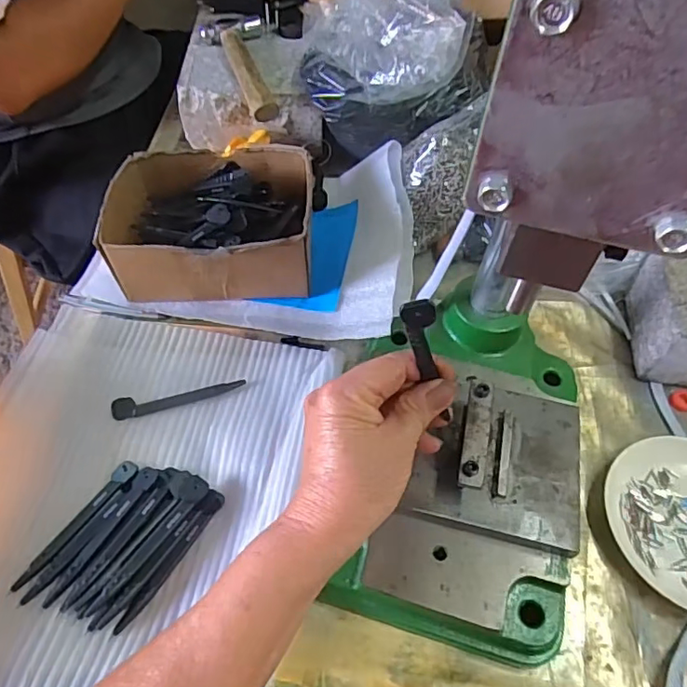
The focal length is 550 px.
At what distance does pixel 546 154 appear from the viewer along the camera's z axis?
0.540ft

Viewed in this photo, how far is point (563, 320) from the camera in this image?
0.47 meters

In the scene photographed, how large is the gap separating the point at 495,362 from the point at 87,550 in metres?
0.31

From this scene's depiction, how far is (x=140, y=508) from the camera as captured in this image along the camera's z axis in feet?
1.18

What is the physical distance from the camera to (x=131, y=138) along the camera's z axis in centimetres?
76.1

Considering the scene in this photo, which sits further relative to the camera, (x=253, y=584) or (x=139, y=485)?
(x=139, y=485)

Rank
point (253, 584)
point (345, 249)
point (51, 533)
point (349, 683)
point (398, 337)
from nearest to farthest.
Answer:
point (253, 584) < point (349, 683) < point (51, 533) < point (398, 337) < point (345, 249)

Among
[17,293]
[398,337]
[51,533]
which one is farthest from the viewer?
[17,293]

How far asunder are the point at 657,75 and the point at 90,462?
0.38 m

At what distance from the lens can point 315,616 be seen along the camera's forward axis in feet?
1.11

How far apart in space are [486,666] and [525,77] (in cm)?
32.2

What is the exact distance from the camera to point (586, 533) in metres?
0.38

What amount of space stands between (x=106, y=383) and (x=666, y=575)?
16.18 inches

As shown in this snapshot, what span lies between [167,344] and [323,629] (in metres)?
0.24

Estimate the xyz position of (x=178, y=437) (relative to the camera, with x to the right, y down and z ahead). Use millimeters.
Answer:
(-121, 69, 403)

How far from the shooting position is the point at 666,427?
422mm

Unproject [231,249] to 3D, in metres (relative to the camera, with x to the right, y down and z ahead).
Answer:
(-0.083, -0.070, 0.410)

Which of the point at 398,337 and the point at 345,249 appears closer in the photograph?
the point at 398,337

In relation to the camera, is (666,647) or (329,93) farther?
(329,93)

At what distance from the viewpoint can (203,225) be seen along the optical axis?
0.44 metres

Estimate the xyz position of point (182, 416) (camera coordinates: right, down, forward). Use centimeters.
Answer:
(-12.1, 5.5, 41.4)

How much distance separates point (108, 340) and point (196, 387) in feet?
0.27

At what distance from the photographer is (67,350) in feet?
1.40
